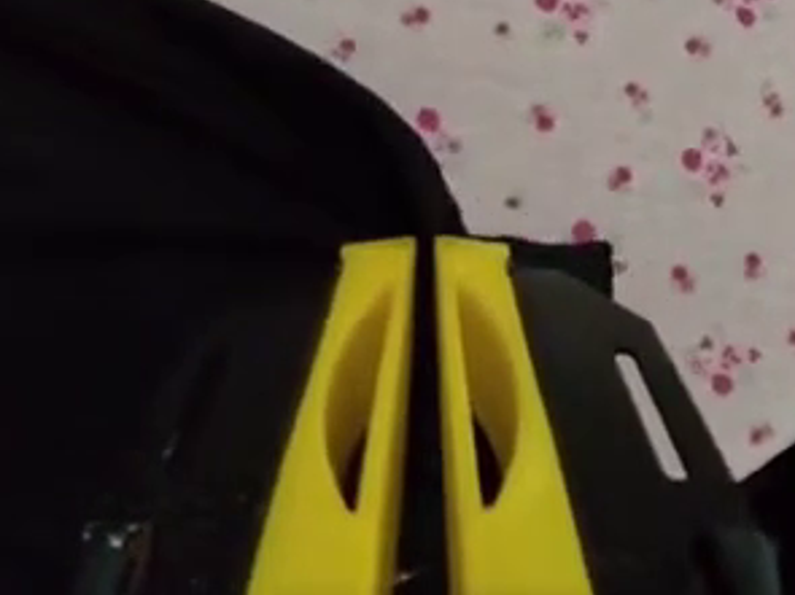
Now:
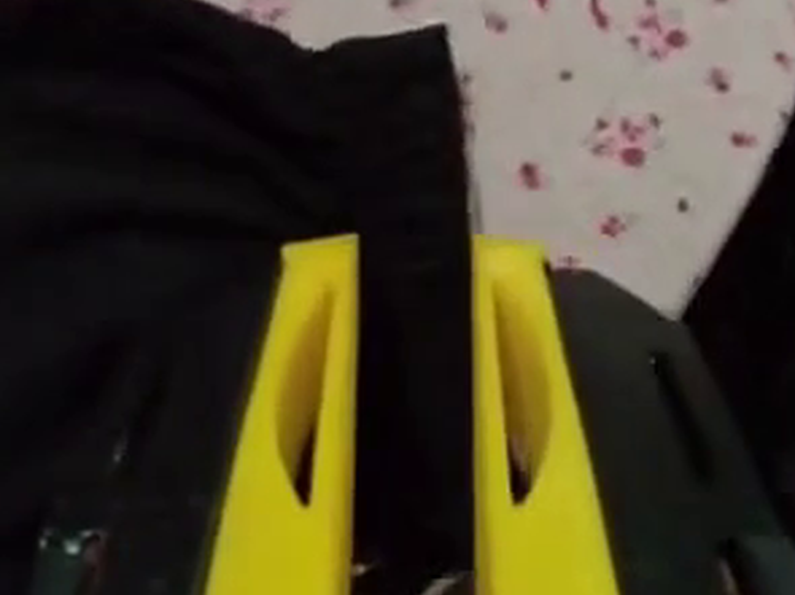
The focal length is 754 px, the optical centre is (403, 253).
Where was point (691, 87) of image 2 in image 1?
out of view
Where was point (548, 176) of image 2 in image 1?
[766, 271]
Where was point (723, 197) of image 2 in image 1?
out of view
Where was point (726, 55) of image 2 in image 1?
out of view
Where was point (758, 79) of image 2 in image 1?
out of view
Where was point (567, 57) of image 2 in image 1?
out of view
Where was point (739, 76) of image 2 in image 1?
out of view
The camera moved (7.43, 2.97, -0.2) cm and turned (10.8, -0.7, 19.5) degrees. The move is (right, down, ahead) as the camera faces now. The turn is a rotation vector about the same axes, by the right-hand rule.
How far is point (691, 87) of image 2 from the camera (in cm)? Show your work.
Same point in image 1: out of view, so can't triangulate
Depth by eye: about 22.2 cm
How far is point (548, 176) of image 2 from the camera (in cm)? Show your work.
Same point in image 1: (766, 271)
Lens distortion: too large to triangulate
Depth by eye: about 21.7 cm
